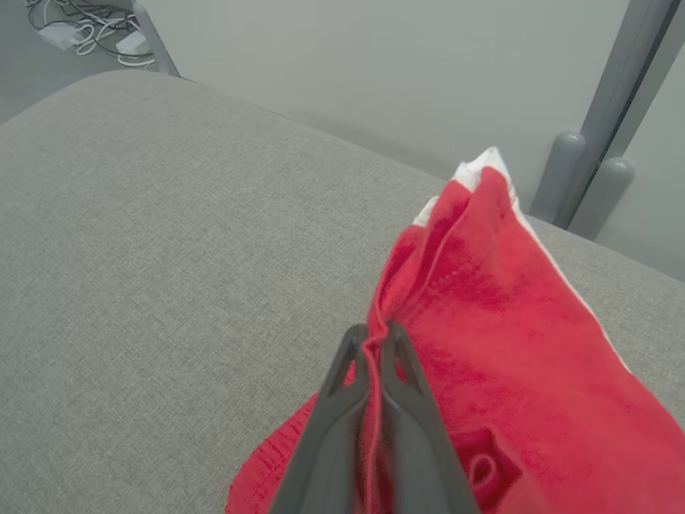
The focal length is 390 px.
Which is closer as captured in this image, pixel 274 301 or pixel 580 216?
pixel 274 301

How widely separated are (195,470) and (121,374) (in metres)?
0.08

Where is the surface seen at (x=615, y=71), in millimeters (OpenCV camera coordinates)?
(302, -206, 426)

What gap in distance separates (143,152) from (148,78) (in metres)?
0.16

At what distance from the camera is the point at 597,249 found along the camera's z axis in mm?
259

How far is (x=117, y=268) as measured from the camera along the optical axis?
284 mm

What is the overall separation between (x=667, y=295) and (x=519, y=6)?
37.5 cm

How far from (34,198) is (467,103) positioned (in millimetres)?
529

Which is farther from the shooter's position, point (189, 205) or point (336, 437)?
point (189, 205)

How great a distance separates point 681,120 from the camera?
395mm

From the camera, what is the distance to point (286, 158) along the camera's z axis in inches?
13.66

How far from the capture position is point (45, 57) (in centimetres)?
158.8

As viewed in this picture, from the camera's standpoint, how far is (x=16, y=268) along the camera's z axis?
0.30 metres

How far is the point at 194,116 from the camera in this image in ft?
1.34

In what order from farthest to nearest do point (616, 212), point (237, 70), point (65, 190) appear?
point (237, 70), point (616, 212), point (65, 190)

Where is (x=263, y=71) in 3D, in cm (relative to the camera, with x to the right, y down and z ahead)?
(-16.0, -37.8, 84.8)

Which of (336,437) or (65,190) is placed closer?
(336,437)

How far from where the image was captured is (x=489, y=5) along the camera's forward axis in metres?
0.47

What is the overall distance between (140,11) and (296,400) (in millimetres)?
1069

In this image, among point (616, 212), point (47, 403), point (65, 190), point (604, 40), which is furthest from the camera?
point (616, 212)

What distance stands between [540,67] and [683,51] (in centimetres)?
14.9

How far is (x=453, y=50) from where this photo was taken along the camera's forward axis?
1.758 ft

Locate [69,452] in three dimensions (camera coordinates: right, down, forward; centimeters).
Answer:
(-14.9, 10.6, 20.7)
